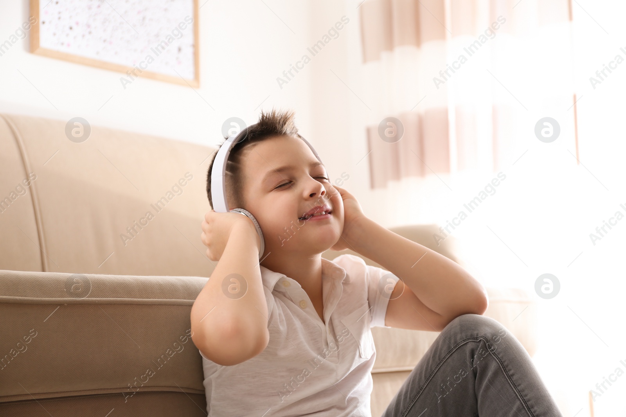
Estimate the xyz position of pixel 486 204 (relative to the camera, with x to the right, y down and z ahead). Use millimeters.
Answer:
(672, -15, 1840)

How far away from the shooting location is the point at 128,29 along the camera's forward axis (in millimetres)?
1852

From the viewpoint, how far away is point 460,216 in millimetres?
1909

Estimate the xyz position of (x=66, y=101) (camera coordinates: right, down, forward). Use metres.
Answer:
(-0.89, -0.39, 1.71)

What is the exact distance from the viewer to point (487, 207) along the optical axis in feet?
6.01

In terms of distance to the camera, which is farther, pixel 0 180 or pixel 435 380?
pixel 0 180

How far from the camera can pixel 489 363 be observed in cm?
73

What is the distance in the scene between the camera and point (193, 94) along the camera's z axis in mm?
2033

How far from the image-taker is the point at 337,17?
250 cm

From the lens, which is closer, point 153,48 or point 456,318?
point 456,318

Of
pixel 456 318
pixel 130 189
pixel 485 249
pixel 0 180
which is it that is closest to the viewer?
pixel 456 318

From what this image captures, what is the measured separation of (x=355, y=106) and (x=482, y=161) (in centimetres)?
80

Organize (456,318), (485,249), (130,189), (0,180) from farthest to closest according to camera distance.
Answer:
1. (485,249)
2. (130,189)
3. (0,180)
4. (456,318)

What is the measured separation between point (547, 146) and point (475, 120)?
321mm

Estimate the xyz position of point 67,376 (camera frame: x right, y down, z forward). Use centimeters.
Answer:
(-36, 24, 69)

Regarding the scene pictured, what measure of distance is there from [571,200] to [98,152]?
5.18ft

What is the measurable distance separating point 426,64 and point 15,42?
159 cm

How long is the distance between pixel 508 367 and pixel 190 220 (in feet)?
3.85

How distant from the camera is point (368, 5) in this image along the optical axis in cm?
226

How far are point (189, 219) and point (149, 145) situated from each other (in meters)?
0.29

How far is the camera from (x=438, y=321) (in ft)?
2.94

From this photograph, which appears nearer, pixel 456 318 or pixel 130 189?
pixel 456 318

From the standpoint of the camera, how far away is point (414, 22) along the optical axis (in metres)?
2.13
